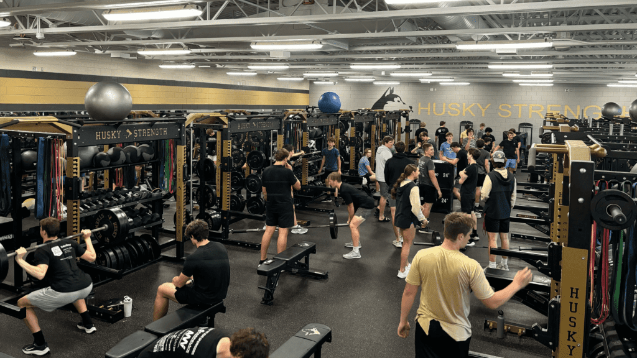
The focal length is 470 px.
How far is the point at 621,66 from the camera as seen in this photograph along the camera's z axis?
36.1ft

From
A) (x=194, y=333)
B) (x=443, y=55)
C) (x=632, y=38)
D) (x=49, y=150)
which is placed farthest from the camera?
(x=443, y=55)

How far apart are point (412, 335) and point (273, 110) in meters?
17.2

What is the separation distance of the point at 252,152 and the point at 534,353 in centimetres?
593

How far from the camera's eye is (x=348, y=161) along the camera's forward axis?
12.9 m

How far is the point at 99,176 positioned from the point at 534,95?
15866 mm

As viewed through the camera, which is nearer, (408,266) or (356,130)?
(408,266)

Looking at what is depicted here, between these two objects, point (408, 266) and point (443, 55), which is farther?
point (443, 55)

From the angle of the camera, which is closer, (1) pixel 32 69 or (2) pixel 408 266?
(2) pixel 408 266

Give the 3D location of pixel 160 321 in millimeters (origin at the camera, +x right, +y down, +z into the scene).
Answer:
(-1211, 1092, 3625)

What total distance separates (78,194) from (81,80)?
914 centimetres

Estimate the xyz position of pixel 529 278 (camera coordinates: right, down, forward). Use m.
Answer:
(1.14, 0.54, 2.56)

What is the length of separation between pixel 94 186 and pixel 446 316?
693 centimetres

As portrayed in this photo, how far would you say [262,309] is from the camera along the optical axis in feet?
15.9

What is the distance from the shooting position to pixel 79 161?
5109mm

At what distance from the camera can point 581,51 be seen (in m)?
8.45

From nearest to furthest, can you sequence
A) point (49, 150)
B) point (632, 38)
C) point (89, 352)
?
point (89, 352)
point (49, 150)
point (632, 38)

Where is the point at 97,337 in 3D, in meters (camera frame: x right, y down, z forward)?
(-1.96, 1.41, 4.20)

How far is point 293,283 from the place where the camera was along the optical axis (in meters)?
5.62

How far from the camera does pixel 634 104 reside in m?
5.31

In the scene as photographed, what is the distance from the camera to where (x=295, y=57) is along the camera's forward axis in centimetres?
1046

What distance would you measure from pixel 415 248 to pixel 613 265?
4641 mm

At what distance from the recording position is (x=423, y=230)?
7.89 m
